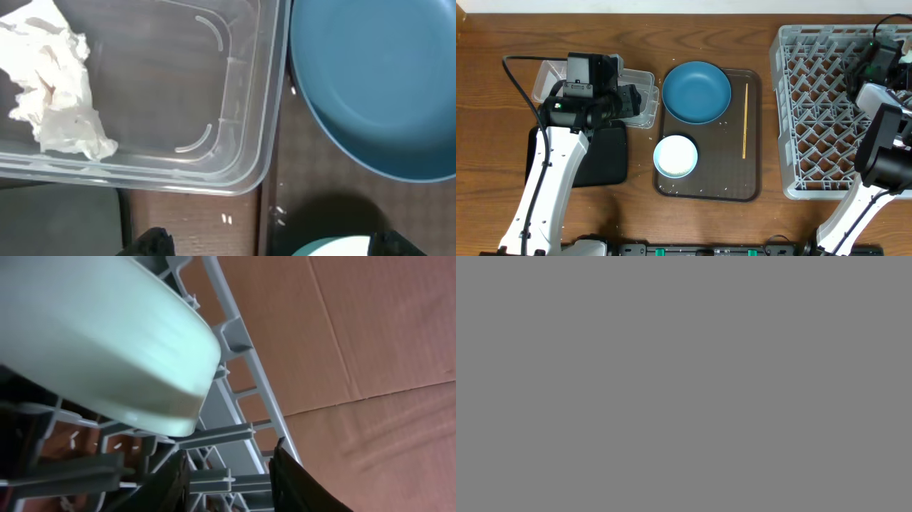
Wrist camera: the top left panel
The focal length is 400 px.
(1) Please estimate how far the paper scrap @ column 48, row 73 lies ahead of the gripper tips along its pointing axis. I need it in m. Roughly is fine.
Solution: around 0.15 meters
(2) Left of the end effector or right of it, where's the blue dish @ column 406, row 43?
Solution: right
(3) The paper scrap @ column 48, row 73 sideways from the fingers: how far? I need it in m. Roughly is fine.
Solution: left by 0.13 meters
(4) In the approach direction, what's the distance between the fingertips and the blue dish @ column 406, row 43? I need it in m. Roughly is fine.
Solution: around 0.26 meters
